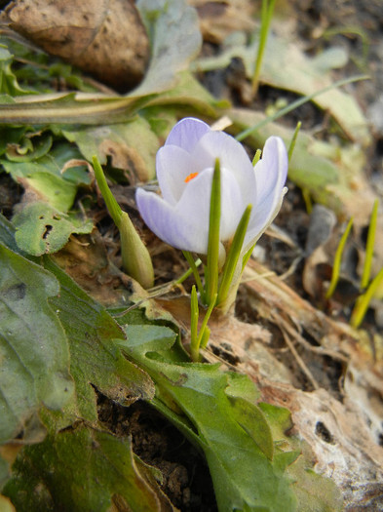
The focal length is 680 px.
Actual length of the narrow green sprout seen at [213, 238], please.
[a] 4 centimetres
[b] 7 centimetres
Answer: a
Find the distance between the broad green leaf seen at [210, 423] and the camera.
[a] 19 centimetres
[b] 11 centimetres
[c] 31 centimetres
[d] 50 centimetres
Answer: a
Estimate depth: the purple striped petal seen at [187, 134].
[a] 28 centimetres
[b] 19 centimetres
[c] 41 centimetres
[d] 13 centimetres
Answer: b
Whats the length of the pale lavender petal seen at [268, 188]
(Unit: cm) A rough figure will do.
Answer: 3 centimetres
How wide is the crocus flower, for grasping purposes?
[a] 2 centimetres
[b] 4 centimetres
Answer: b
